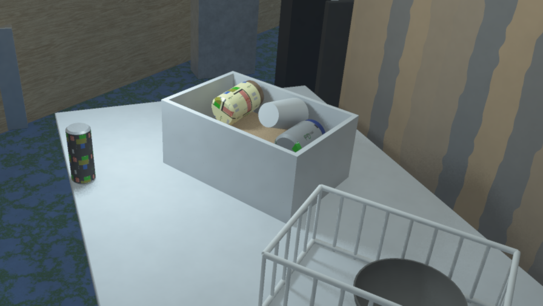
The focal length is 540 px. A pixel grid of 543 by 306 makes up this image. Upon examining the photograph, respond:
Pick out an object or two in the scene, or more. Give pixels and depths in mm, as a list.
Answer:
- cup [283, 113]: 1236 mm
- jar [237, 102]: 1301 mm
- can [80, 153]: 1194 mm

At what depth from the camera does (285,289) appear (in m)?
0.872

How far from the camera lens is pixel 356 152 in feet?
4.804

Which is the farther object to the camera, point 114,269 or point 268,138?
point 268,138

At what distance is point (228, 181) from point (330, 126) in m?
0.285

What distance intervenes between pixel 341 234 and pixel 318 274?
331 millimetres

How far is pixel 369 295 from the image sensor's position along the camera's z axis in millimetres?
797

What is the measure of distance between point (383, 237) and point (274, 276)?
230 millimetres

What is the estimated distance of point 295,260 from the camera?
1.028 meters

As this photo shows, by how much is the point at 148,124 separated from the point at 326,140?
57.9cm

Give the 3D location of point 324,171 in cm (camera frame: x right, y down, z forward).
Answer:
(11.9, 4.1, 121.5)

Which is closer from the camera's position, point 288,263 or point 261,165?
point 288,263

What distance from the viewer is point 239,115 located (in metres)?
1.309

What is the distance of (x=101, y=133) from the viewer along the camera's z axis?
145.1 cm

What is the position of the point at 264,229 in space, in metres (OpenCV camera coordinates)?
(-0.015, 0.160, 1.144)

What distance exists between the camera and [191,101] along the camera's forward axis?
133.4cm

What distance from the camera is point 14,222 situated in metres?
2.548

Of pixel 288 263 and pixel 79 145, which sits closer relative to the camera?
pixel 288 263
